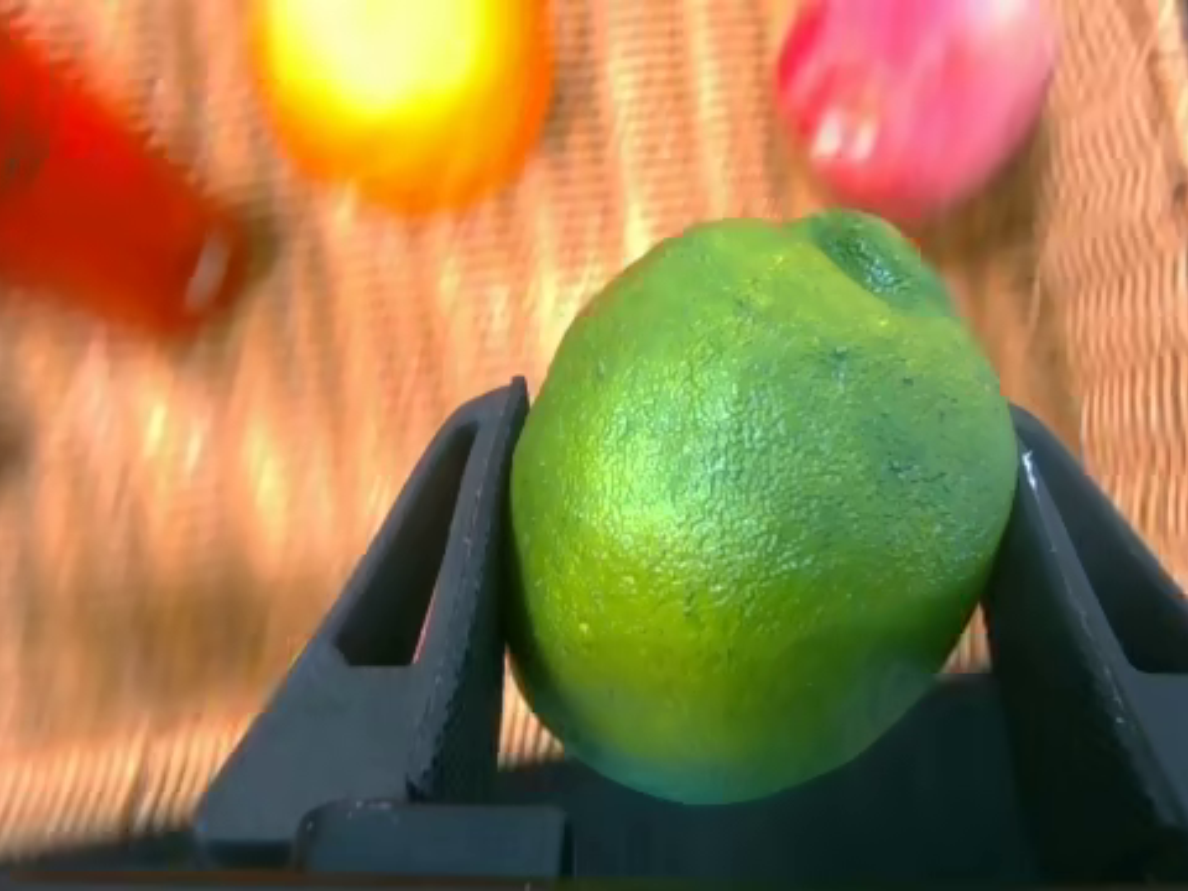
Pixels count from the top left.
If this photo were rotated 90 degrees counterclockwise, would the pink fruit at column 912, row 75 end up nearer the top or bottom? Answer: Top
A rangefinder aimed at the green lime-like fruit at column 768, row 454 accidentally measured the pink fruit at column 912, row 75 instead. Is the resulting reading for the green lime-like fruit at column 768, row 454 too low or too high? Answer: Too high
Suppose the lens is sharp at the distance of the green lime-like fruit at column 768, row 454. Is the pink fruit at column 912, row 75 blurry from being in front of the focus or behind the focus? Answer: Behind the focus
